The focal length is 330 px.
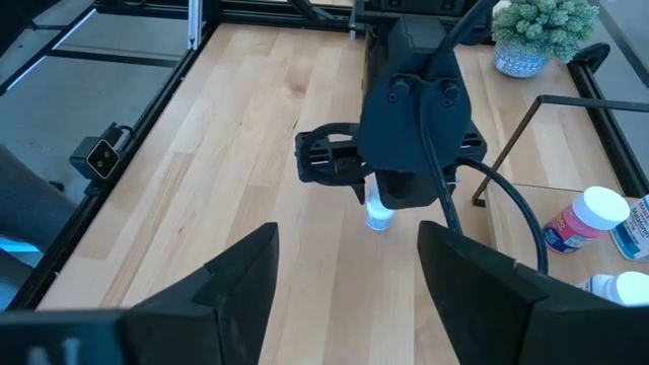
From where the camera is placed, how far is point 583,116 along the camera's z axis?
1.786 feet

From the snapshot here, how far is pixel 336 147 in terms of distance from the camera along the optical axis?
0.308 metres

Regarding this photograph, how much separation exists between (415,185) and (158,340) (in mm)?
236

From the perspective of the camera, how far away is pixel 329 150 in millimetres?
305

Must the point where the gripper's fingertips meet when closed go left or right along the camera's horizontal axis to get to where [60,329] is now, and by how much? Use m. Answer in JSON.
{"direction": "left", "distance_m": 0.038}

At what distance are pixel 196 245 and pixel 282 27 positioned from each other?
51.6 centimetres

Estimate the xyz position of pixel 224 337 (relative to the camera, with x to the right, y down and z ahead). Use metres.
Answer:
(-0.018, 0.028, 0.059)

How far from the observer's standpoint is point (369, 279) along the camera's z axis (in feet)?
1.267

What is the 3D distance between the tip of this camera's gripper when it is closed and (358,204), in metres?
0.339

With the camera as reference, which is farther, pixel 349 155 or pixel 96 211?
pixel 96 211

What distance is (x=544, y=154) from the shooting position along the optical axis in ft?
1.626

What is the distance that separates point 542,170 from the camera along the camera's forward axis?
47.7cm

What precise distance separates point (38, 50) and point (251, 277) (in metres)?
2.811

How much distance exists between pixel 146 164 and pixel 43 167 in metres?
1.460

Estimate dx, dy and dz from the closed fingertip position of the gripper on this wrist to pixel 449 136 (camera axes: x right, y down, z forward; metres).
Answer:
(0.065, -0.045, 0.087)

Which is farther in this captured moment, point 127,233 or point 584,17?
point 584,17

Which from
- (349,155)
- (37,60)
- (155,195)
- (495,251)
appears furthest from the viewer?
(37,60)

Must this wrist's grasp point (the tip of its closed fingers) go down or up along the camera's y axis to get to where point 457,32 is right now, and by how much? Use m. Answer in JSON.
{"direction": "up", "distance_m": 0.097}

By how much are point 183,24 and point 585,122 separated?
0.812m

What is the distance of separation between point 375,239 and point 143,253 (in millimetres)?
290

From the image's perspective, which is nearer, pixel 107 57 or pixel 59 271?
pixel 59 271

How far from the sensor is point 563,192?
0.399 meters

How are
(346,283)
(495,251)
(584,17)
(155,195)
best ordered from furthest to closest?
1. (584,17)
2. (155,195)
3. (346,283)
4. (495,251)

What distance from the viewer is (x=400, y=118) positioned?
189 millimetres

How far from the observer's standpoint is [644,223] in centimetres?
32.5

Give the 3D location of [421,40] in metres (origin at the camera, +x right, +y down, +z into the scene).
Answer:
(0.053, -0.076, 0.177)

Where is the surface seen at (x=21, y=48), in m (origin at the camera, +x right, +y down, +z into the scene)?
(-1.916, -0.849, 2.086)
